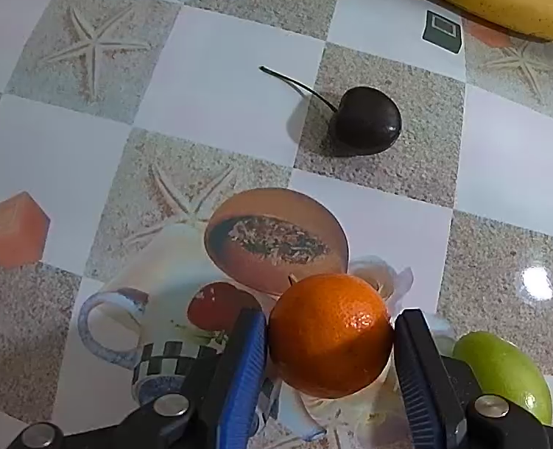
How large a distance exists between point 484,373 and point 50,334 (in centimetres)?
14.9

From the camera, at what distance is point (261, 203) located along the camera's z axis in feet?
0.544

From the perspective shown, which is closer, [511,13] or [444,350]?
[444,350]

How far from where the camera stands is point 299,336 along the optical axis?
113 mm

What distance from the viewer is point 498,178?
0.175m

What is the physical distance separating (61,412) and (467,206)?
0.574ft

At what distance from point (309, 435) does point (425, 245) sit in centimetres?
8.3

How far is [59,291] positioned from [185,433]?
0.099m

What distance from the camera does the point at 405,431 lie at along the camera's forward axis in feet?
0.490

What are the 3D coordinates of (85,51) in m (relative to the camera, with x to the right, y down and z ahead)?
(-0.084, -0.073, 0.172)

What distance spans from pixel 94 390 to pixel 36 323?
32 mm

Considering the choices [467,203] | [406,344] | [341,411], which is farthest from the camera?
[467,203]

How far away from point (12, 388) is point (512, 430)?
0.525 ft

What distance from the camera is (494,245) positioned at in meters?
0.168

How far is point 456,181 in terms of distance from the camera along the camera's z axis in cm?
17.3

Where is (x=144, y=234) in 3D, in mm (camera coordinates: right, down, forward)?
(-48, 4, 159)

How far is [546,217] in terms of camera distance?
0.172m

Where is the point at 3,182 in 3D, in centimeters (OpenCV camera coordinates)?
(-11.0, -1.5, 15.7)

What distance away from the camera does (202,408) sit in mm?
80

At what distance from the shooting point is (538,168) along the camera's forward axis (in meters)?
0.178

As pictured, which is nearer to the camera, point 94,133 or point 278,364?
point 278,364

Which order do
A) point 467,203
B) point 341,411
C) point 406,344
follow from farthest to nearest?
point 467,203 → point 341,411 → point 406,344
